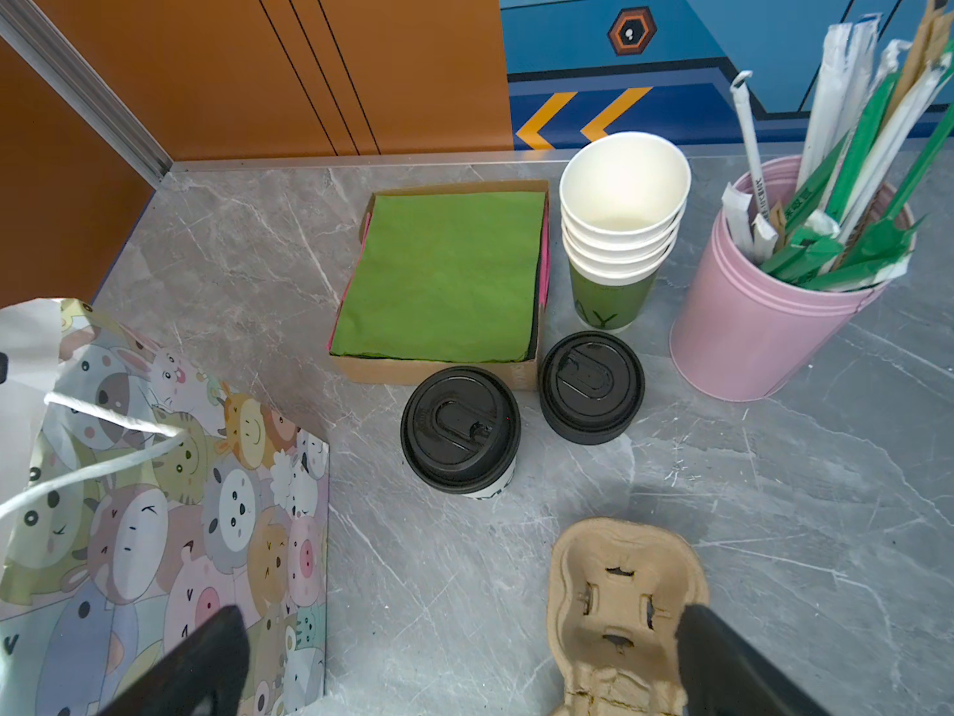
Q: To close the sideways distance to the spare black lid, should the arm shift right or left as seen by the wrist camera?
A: right
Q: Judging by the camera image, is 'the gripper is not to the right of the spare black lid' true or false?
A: true
